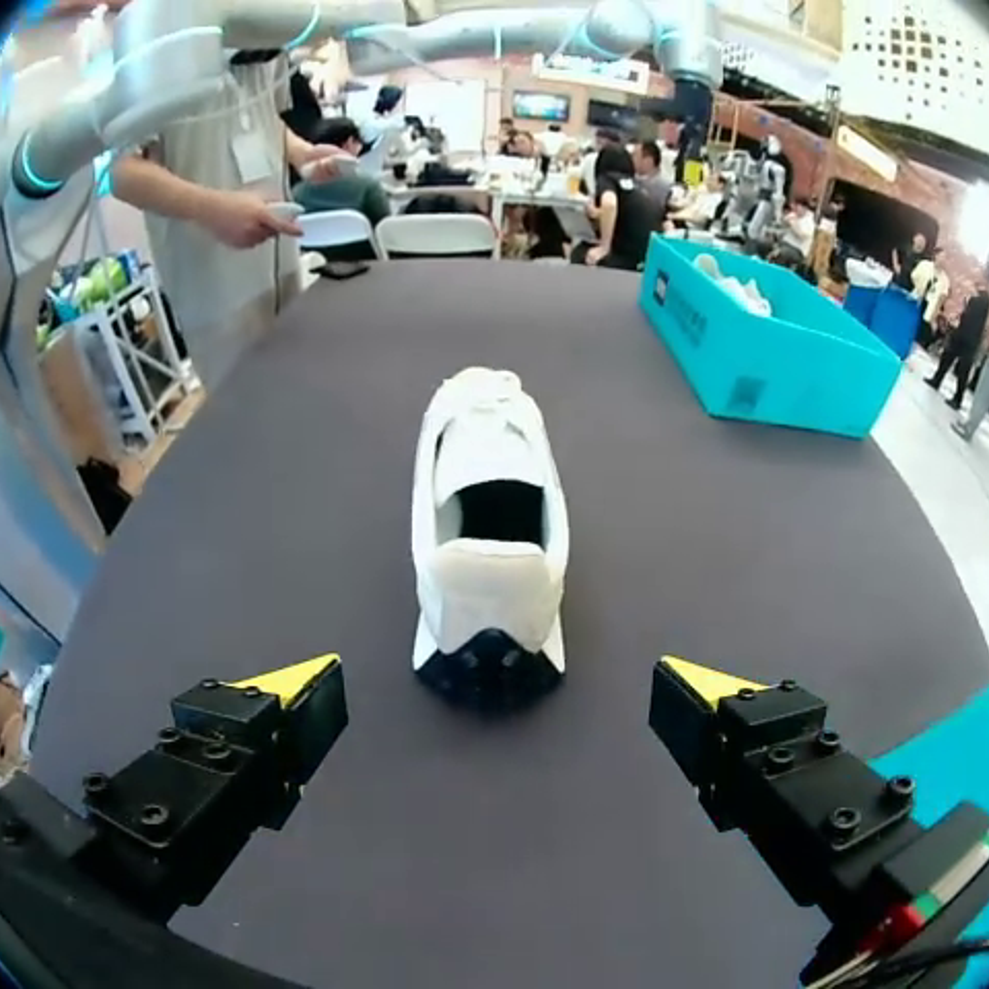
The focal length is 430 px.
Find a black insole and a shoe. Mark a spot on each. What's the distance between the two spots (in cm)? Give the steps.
Black insole: at (501, 509), depth ≈ 28.6 cm
Shoe: at (479, 411), depth ≈ 29.4 cm
Gap across the image ≈ 7.0 cm
Depth gap = 29.4 - 28.6 = 0.8 cm
Distance = √(gap across the image² + depth gap²) = √(7.0² + 0.8²) = 7.0 cm
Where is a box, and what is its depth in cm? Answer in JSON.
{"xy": [804, 365], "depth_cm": 40.2}
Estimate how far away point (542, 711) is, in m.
0.24
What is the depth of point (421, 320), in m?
0.62
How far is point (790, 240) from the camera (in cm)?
306.8
